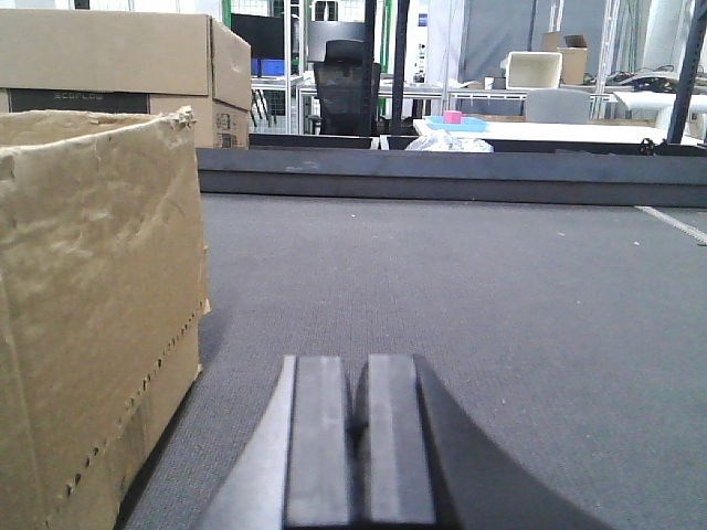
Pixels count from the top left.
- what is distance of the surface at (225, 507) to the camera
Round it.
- about 7 centimeters
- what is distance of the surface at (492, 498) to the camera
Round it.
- about 7 centimeters
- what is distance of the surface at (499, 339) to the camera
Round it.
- about 49 centimeters
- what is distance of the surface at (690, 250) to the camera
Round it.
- about 75 centimeters
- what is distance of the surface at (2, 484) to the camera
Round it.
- about 17 centimeters
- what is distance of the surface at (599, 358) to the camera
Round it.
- about 46 centimeters
